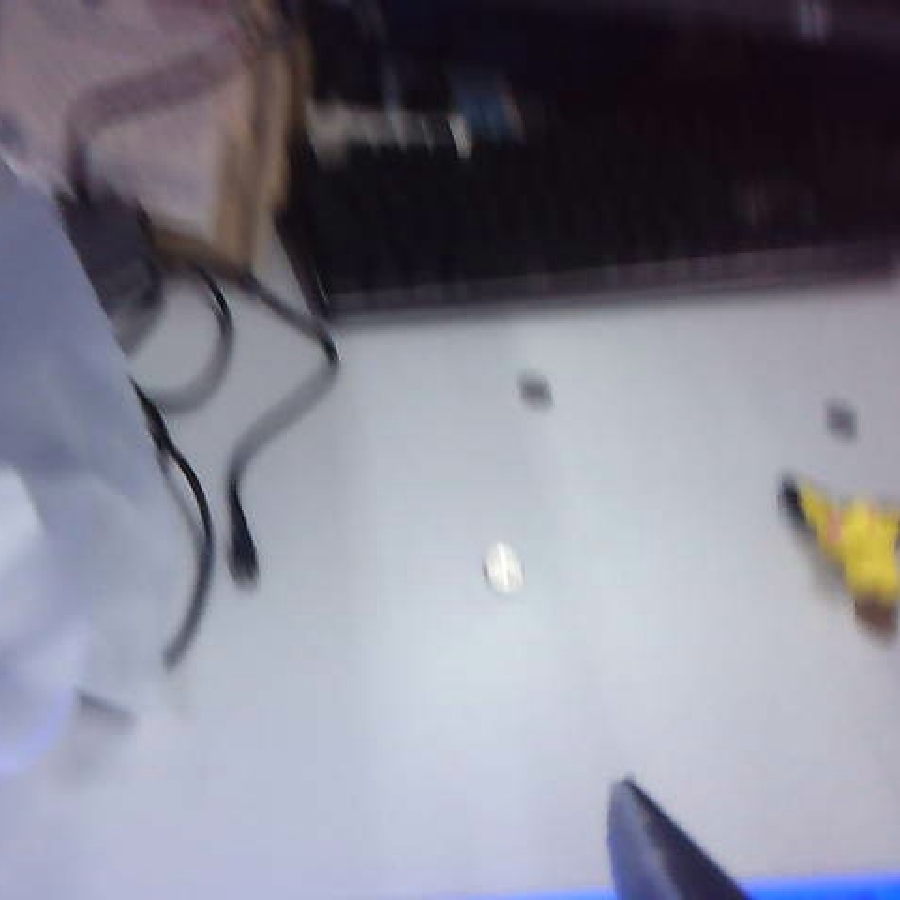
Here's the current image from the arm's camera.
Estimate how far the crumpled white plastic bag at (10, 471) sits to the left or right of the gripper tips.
Left: 14.1 centimeters.
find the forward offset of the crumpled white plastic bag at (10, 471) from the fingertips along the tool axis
24.3 centimeters.
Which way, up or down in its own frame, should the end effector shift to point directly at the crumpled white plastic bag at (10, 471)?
Down.
